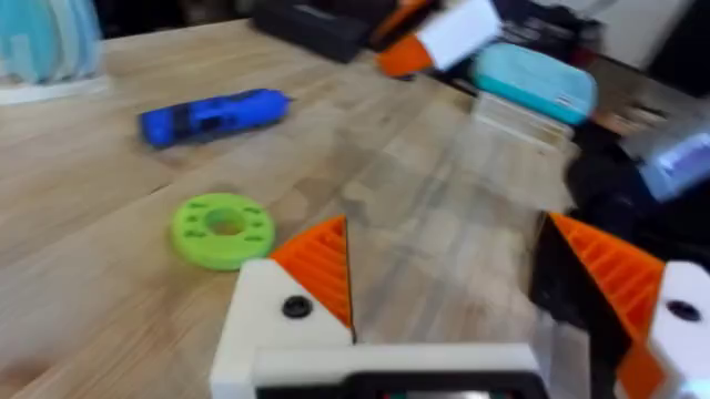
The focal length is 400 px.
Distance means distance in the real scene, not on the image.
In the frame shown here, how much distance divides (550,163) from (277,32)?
0.613 m

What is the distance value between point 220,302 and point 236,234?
7.5cm

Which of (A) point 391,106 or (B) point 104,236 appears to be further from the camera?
(A) point 391,106

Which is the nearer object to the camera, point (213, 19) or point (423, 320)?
point (423, 320)

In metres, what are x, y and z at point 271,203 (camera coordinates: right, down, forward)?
(-0.088, 0.000, 0.439)

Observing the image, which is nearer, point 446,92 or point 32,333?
point 32,333

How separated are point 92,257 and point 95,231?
0.031m

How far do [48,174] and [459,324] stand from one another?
0.413 meters

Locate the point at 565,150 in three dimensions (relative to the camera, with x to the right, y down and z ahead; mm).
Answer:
(450, -112, 851)

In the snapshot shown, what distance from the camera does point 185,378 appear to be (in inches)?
10.76

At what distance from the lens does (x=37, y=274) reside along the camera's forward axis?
298 mm

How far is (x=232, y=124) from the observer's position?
1.654 ft

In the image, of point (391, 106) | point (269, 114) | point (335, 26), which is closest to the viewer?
point (269, 114)

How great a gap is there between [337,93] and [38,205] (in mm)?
495

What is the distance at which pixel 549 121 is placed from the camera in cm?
79.8

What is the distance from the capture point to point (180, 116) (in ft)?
1.498

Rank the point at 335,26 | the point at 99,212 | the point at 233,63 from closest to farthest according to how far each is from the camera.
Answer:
the point at 99,212, the point at 233,63, the point at 335,26

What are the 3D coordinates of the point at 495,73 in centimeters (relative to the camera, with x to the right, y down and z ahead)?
(28.4, -25.7, 80.0)

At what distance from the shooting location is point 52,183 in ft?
1.214

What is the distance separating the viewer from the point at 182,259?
0.347 meters

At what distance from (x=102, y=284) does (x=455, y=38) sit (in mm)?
334

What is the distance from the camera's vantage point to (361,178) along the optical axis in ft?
1.742

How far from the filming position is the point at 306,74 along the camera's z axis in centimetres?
75.2
